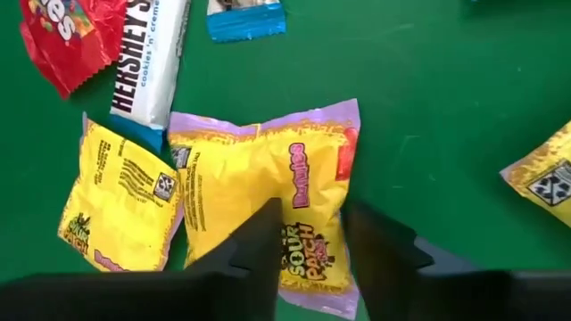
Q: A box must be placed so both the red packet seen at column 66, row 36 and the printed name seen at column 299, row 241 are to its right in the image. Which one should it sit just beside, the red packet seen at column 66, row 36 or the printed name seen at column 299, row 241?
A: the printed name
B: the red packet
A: B
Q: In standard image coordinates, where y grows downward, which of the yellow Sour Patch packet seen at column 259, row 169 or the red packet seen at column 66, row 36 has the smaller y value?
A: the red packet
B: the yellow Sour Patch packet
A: A
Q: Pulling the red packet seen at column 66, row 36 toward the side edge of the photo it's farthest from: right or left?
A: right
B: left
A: A
